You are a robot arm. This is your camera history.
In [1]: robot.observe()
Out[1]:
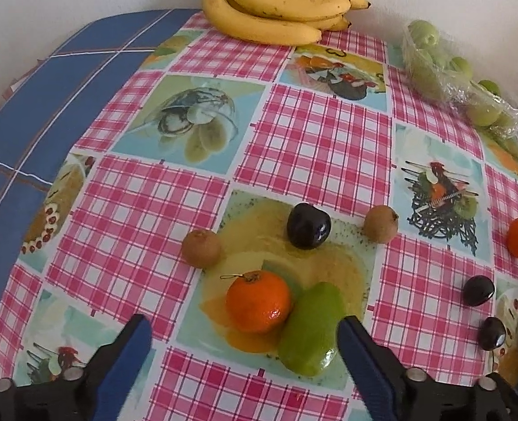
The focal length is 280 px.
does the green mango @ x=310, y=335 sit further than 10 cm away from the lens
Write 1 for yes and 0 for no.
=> 1
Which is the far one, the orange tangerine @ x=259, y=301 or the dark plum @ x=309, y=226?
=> The dark plum.
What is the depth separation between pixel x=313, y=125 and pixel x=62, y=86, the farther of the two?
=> About 5.1 cm.
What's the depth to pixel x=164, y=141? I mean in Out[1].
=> About 22.5 cm.
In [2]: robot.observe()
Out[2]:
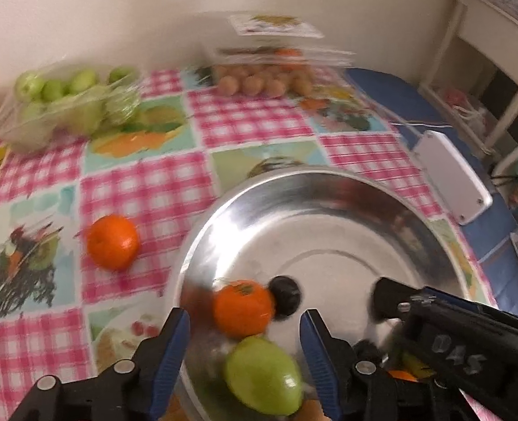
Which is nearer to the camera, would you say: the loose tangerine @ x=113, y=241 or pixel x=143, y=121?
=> The loose tangerine @ x=113, y=241.
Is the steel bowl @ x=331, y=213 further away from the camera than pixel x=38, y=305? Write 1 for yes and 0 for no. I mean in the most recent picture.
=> 1
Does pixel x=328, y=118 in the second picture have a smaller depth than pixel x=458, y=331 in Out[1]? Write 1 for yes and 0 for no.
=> 0
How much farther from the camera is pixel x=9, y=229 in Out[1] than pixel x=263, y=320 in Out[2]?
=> 3.5 cm.
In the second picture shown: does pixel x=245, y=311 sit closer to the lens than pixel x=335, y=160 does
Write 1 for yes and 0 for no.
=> 1
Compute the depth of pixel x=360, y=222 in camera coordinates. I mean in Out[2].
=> About 23.1 cm.
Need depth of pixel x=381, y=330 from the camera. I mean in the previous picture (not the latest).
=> About 15.8 cm.
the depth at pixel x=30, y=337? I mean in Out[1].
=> About 14.3 cm.
